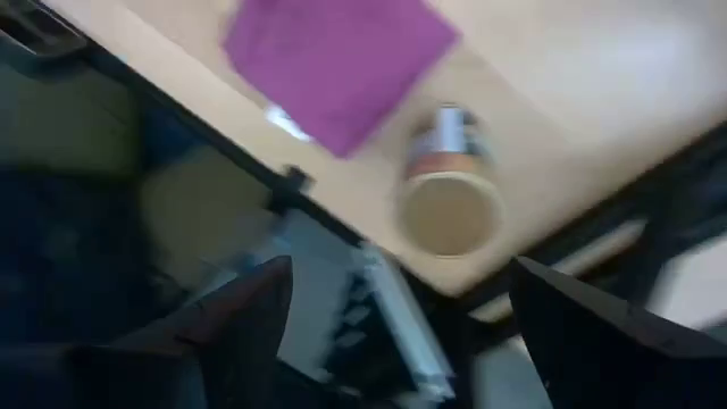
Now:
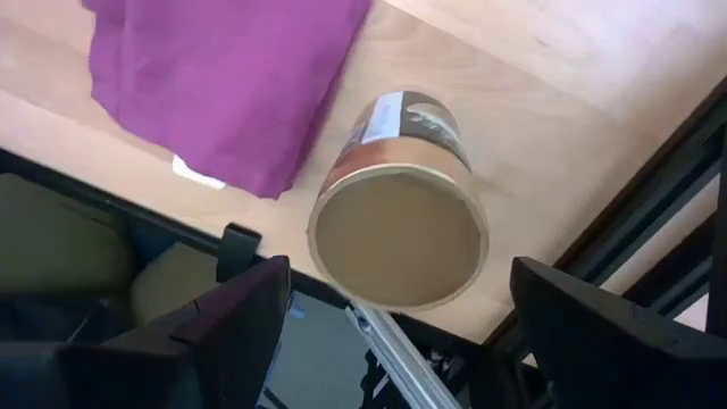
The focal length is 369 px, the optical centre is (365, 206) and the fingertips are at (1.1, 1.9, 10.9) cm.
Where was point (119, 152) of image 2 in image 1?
[219, 89]
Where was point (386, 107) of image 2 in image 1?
[450, 124]
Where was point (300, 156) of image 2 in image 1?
[366, 132]
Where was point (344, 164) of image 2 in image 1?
[428, 163]
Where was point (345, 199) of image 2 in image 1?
[428, 185]
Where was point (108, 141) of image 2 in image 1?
[212, 77]
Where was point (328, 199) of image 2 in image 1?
[418, 186]
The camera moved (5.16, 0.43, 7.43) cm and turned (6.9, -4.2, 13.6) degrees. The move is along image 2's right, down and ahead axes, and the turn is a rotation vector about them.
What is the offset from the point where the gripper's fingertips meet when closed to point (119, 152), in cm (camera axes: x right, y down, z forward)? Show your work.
In image 1: (219, 89)
Lens distortion: small
Without the rotation = (219, 89) rotated by (-6.9, 4.2, -13.6) degrees = (235, 171)
Shift in x = 235 − 119 = 116 px
Pixels from centre = 235 − 365 = -130 px
Depth = (focal length × move right − pixels from centre × move ahead) / shift = (369 × 5.16 − (-130) × 7.43) / 116 = (1904.04 − (-965.9)) / 116 = 2869.94 / 116 = 24.7 cm
Right of the camera = (x − centre x) × depth / focal length = (119 − 365) × 24.7 / 369 = -16.5 cm
Down from the camera = (y − centre y) × depth / focal length = (152 − 206) × 24.7 / 369 = -3.6 cm
From the fingertips = (right, down, depth) − fingertips = (-16.5, -3.6, 24.7) − (1.1, 1.9, 10.9) = (-17.6, -5.5, 13.8) cm
Would closing now pinch that exact spot? no
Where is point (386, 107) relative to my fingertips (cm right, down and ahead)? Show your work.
In image 1: (450, 124)
Lens distortion: small
Without the rotation = (450, 124) rotated by (-6.9, 4.2, -13.6) degrees = (460, 148)
Shift in x = 460 − 386 = 74 px
Pixels from centre = 460 − 365 = 95 px
Depth = (focal length × move right − pixels from centre × move ahead) / shift = (369 × 5.16 − 95 × 7.43) / 74 = (1904.04 − 705.85) / 74 = 1198.19 / 74 = 16.2 cm
Right of the camera = (x − centre x) × depth / focal length = (386 − 365) × 16.2 / 369 = 0.9 cm
Down from the camera = (y − centre y) × depth / focal length = (107 − 206) × 16.2 / 369 = -4.3 cm
From the fingertips = (right, down, depth) − fingertips = (0.9, -4.3, 16.2) − (1.1, 1.9, 10.9) = (-0.2, -6.2, 5.3) cm
Would closing now pinch that exact spot? no
